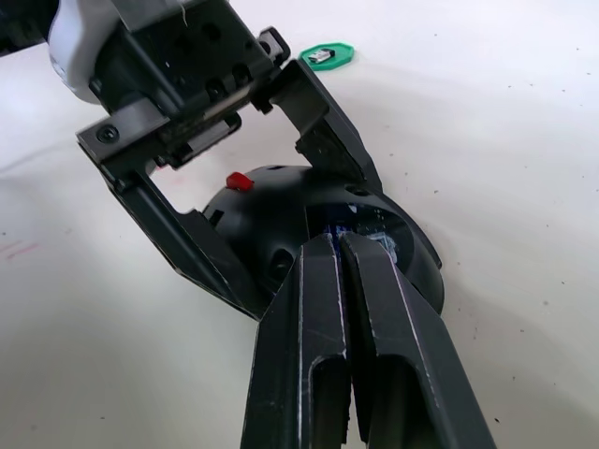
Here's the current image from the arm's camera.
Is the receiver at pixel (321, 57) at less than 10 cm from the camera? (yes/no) no
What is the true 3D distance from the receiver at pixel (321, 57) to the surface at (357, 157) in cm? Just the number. 18.0
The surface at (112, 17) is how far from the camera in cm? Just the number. 11.0
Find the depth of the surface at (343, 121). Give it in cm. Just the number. 15.0
